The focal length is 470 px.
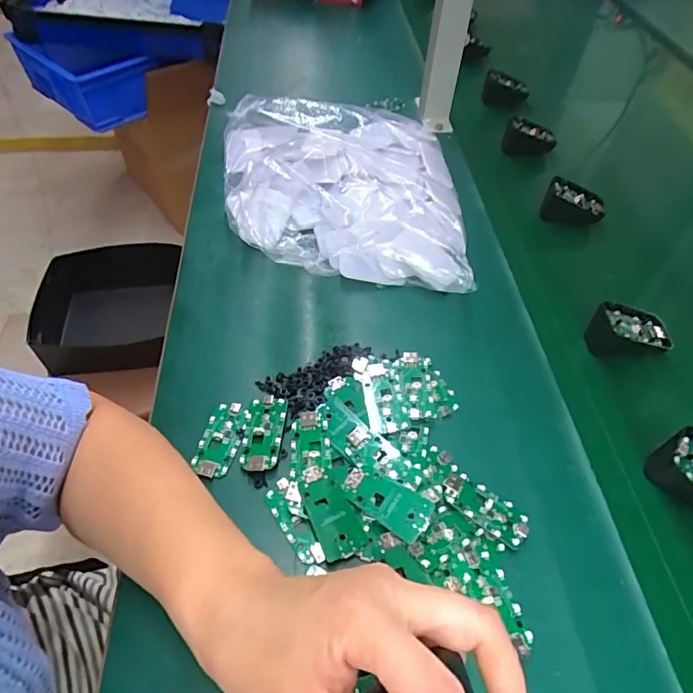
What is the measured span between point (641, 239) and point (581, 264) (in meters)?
0.12

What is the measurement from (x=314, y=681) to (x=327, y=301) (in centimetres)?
34.2

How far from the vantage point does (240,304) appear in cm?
47.1

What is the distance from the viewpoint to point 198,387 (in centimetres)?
40.6

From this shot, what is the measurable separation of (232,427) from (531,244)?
0.65m

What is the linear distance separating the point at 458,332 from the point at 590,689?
278 millimetres

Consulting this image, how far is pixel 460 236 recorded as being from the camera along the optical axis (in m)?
0.52

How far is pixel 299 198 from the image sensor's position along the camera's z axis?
517mm

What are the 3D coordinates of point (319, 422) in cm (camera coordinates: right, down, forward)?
(-2.1, 6.0, 37.5)

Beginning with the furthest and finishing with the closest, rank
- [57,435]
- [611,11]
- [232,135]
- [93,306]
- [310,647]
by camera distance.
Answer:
[611,11] → [93,306] → [232,135] → [57,435] → [310,647]

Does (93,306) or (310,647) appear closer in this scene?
(310,647)

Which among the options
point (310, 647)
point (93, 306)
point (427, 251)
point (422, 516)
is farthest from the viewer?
point (93, 306)

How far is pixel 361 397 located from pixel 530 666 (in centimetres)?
21.1

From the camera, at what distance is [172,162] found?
1.40m

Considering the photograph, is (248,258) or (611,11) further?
(611,11)

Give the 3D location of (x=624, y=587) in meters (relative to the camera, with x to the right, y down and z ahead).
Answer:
(0.186, 0.162, 0.318)

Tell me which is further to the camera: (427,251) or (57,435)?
(427,251)

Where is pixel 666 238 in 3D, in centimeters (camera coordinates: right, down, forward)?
(65.5, -22.2, 97.0)

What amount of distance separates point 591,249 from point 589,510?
80.8cm

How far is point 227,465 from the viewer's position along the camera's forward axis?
359mm

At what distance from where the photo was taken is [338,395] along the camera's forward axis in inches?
15.46

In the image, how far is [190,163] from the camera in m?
1.36

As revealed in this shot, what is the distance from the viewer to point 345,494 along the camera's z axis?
33.7cm
